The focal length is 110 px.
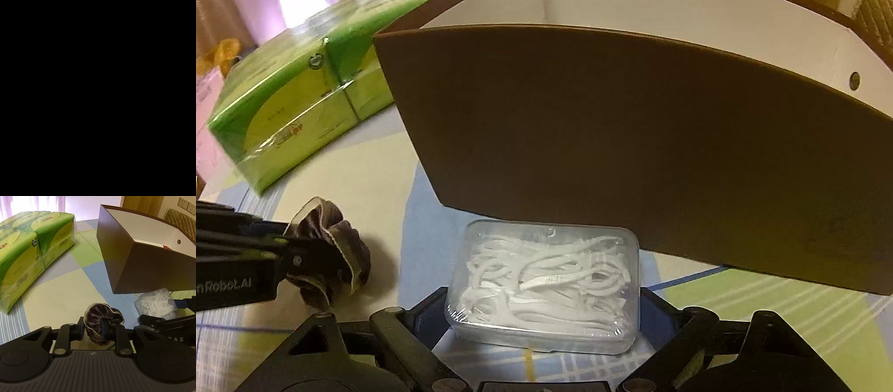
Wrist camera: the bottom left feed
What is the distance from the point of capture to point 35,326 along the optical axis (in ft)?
0.53

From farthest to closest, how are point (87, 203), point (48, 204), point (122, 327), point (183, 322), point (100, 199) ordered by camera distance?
1. point (48, 204)
2. point (87, 203)
3. point (100, 199)
4. point (183, 322)
5. point (122, 327)

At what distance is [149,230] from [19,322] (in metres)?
0.48

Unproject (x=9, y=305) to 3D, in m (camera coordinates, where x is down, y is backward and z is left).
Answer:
(0.022, -0.153, 0.155)

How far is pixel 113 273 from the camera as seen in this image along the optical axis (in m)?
0.21

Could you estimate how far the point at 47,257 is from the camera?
0.21 metres

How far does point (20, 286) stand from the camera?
0.17 m

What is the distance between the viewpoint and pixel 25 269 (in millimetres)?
162

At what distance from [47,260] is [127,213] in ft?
0.94

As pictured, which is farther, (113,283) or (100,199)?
(100,199)

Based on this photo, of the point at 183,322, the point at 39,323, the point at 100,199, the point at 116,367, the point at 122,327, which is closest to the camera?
the point at 116,367

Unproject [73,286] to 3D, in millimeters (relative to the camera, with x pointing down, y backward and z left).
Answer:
(-15, -219, 48)

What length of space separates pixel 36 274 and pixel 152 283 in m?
0.23

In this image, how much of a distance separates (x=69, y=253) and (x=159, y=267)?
21.9 cm

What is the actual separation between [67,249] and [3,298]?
0.674 ft

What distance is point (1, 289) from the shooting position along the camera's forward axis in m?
0.12

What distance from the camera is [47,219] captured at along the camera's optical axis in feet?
0.63

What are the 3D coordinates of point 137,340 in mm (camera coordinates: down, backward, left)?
(37, -81, -32)

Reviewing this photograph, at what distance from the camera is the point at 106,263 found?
0.25 metres

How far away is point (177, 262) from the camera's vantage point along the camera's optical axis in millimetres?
159

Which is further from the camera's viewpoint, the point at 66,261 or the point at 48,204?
the point at 48,204

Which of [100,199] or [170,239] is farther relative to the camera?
[100,199]

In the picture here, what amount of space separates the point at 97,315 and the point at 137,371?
9.8 cm
